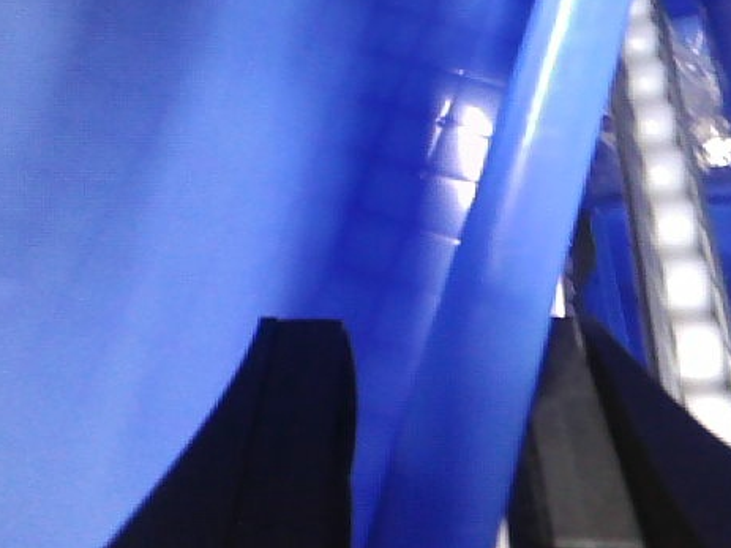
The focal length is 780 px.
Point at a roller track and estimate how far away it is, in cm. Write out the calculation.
Position in the image: (673, 262)
Opposite edges: (631, 231), (704, 215)
Span in the image = sqrt((704 - 631)^2 + (231 - 215)^2) = 75 px
True span: about 4.1 cm
Depth = focal length * true span / span in the image = 780 * 4.1 / 75 = 42.6 cm
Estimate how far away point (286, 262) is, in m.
0.282
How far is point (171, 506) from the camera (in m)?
0.073
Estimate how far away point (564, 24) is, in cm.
16.0
